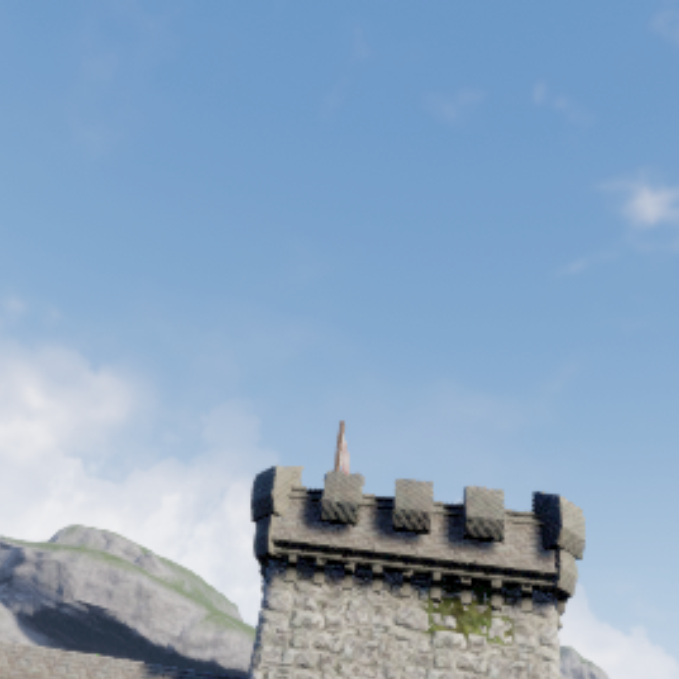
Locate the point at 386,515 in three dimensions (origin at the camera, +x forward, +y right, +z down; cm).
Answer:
(3002, 153, 621)

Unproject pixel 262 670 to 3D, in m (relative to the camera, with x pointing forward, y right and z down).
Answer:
(27.28, -2.67, 10.67)

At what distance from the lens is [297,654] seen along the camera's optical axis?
90.5ft

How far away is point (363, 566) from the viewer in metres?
29.2

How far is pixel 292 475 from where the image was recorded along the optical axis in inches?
1222

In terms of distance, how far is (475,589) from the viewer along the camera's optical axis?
94.8ft

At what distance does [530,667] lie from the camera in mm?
27348

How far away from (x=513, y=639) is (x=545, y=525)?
405 cm

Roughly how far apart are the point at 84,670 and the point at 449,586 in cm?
1345

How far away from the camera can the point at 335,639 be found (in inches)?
1097

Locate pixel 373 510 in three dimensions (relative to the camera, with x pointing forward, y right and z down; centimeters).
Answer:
(3014, 108, 607)

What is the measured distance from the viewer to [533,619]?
2827 centimetres

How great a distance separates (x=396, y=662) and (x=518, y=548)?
5712mm

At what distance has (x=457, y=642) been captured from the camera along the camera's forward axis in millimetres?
27825

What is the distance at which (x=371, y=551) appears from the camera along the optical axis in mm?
29160
